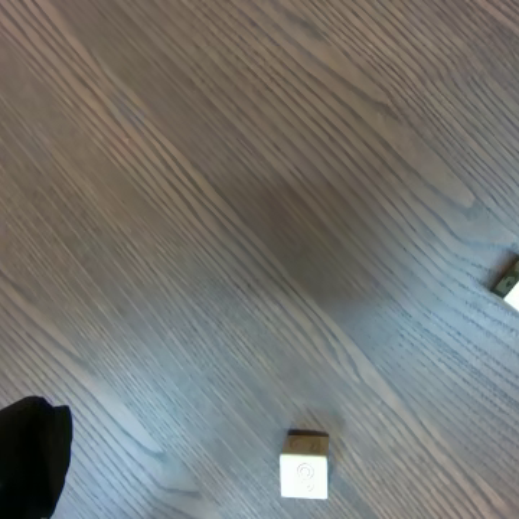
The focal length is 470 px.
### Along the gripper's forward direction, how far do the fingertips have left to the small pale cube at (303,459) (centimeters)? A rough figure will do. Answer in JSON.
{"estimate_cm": 14}

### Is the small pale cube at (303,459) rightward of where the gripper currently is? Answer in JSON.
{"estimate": true}

